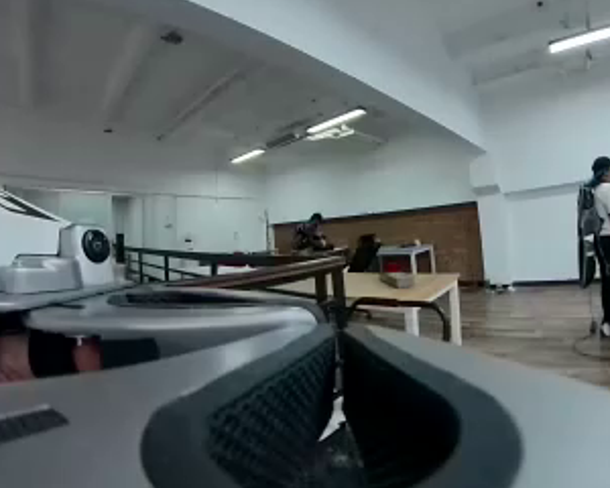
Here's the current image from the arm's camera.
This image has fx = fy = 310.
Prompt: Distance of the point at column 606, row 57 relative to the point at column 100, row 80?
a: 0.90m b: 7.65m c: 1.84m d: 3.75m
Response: b

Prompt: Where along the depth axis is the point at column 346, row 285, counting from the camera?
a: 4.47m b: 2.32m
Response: b

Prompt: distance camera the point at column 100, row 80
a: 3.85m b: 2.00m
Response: a

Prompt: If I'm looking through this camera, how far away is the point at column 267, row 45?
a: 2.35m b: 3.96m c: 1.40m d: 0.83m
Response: c

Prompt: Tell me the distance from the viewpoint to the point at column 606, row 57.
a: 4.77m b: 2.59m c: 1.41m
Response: b

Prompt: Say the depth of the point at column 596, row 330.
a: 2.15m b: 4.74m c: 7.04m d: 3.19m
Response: a

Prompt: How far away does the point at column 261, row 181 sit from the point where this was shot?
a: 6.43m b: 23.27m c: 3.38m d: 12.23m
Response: a

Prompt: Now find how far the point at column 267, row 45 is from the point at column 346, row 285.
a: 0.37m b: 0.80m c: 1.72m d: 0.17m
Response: c

